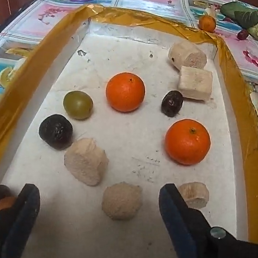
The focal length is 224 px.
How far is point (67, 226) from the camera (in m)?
0.13
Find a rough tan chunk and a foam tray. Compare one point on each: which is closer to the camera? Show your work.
Rough tan chunk: pixel (121, 201), depth ≈ 13.1 cm
Foam tray: pixel (44, 50), depth ≈ 18.9 cm
Comparison: 13.1 < 18.9
Closer to the camera: rough tan chunk
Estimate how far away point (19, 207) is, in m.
0.09
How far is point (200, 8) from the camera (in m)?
0.41
